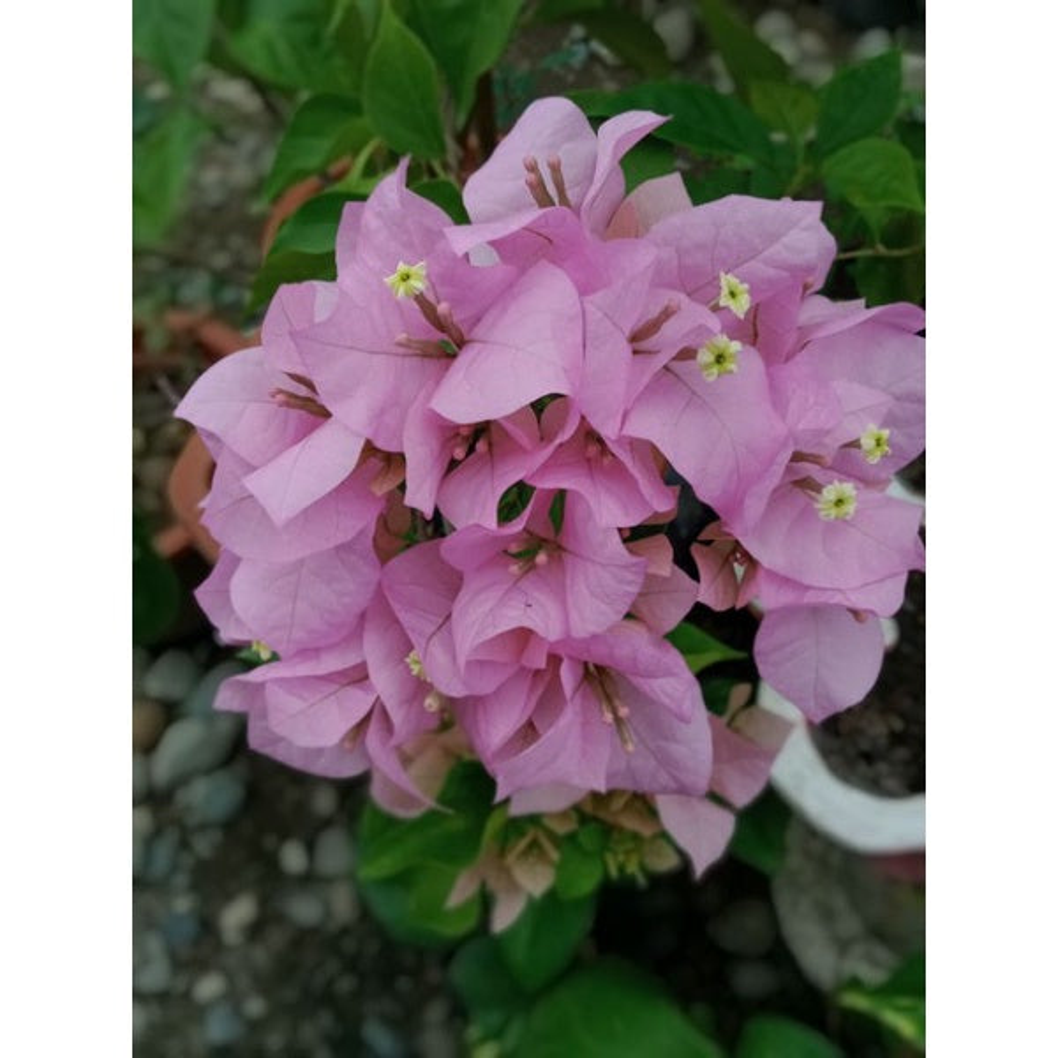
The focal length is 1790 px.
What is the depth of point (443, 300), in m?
0.415
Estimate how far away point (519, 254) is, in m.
0.416
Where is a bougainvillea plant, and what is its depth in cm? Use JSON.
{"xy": [552, 501], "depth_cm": 44.0}
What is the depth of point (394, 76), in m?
0.506
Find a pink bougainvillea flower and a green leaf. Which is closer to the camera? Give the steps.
Pink bougainvillea flower: at (542, 577), depth ≈ 42.9 cm
Green leaf: at (610, 1020), depth ≈ 63.8 cm
Compare the depths: 42.9 < 63.8
Closer to the camera: pink bougainvillea flower
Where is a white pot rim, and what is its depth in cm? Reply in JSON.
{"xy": [838, 794], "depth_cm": 59.0}
